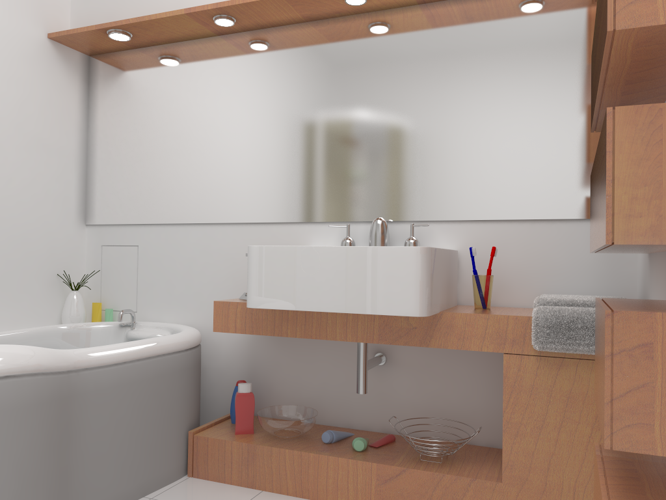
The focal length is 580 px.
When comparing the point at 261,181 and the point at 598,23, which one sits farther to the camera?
the point at 261,181

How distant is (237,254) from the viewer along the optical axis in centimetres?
266

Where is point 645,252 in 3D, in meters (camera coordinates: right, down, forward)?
(0.90, 0.01, 1.66)

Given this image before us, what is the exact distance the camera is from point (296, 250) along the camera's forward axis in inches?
76.5

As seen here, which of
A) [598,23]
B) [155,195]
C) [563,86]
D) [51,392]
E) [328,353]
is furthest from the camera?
[155,195]

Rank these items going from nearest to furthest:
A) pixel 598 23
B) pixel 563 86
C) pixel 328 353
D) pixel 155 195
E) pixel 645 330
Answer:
pixel 645 330 → pixel 598 23 → pixel 563 86 → pixel 328 353 → pixel 155 195

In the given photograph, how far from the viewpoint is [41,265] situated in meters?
2.76

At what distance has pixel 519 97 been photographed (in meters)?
2.20

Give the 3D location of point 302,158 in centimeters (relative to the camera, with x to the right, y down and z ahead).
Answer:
(-14, -40, 254)

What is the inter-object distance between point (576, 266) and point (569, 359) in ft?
1.50

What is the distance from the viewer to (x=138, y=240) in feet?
9.47

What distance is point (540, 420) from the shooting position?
182 centimetres

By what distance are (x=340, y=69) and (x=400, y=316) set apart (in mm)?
1135

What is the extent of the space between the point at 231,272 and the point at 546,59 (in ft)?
5.24

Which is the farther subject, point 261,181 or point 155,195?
point 155,195

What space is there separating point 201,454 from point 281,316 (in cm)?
66

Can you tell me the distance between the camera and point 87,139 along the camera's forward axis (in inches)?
119

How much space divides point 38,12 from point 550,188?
2453mm

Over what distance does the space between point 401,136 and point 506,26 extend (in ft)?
1.88

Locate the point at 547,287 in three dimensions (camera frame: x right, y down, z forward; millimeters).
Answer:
(803, 140, 2154)

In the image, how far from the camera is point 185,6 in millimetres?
2640

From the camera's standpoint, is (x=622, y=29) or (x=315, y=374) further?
(x=315, y=374)

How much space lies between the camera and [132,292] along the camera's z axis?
114 inches
